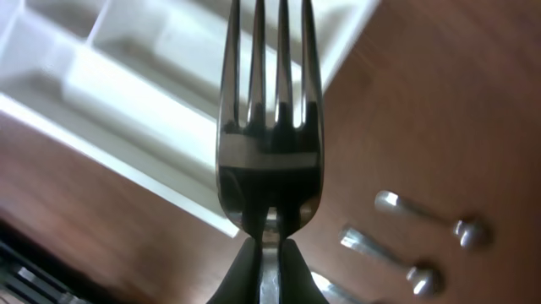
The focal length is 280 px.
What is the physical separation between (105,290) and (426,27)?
0.591 m

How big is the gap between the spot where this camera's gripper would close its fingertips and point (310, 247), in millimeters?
327

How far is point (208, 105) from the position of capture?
37.4 centimetres

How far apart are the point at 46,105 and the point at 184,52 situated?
190 mm

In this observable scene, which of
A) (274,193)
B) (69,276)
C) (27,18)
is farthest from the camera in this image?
(69,276)

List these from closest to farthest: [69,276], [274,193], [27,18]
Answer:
[274,193] < [27,18] < [69,276]

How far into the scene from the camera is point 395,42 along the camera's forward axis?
0.370m

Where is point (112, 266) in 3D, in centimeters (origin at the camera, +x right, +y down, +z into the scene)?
(-22.7, 16.9, 39.8)

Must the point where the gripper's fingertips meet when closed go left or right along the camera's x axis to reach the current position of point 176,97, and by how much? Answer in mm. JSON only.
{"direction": "left", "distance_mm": 124}

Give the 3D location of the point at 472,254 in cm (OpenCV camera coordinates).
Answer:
(30.4, 15.4, 40.2)

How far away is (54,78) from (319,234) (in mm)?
422

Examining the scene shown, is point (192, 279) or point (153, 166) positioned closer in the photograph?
point (153, 166)

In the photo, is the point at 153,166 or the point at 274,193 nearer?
the point at 274,193

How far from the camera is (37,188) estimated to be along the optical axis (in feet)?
1.260

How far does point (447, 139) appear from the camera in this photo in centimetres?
38.4

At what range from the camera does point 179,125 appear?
37.6 cm

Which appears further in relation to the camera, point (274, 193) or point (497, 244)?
point (497, 244)

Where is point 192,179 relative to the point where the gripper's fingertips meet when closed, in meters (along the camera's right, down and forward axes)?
(-0.106, 0.005, 0.291)

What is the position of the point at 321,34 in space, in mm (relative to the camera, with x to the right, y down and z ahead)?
(70, -152, 356)

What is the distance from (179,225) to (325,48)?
1.036 feet

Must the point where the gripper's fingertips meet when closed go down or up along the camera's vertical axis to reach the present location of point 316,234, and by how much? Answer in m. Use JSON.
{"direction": "down", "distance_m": 0.086}

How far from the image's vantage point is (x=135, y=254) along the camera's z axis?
39.6cm

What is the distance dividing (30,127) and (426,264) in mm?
597

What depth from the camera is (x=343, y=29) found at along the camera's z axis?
0.344 meters

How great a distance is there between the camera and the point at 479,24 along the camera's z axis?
1.211 feet

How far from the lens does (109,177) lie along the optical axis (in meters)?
0.383

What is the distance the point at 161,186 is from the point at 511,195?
0.488 meters
